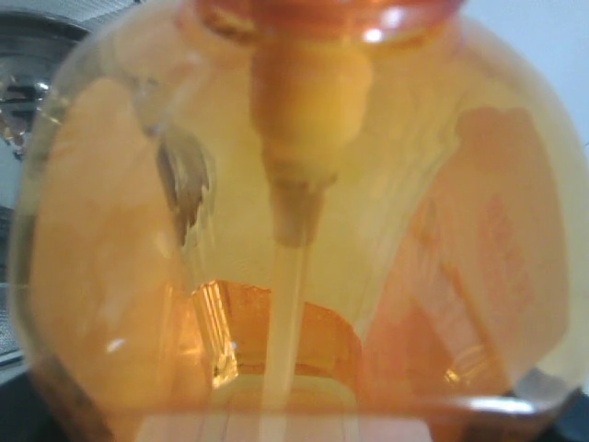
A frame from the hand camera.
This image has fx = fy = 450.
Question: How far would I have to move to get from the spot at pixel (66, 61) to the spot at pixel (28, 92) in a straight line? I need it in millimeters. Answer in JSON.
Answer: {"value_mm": 25}

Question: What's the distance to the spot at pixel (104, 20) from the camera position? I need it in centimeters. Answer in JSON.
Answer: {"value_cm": 24.6}

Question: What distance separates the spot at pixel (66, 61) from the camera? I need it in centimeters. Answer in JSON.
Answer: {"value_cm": 23.7}

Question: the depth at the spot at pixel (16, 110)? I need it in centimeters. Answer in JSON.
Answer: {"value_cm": 23.0}

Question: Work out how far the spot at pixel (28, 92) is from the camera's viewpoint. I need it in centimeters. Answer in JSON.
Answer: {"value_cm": 23.2}

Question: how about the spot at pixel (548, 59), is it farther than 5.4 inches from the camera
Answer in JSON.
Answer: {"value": true}

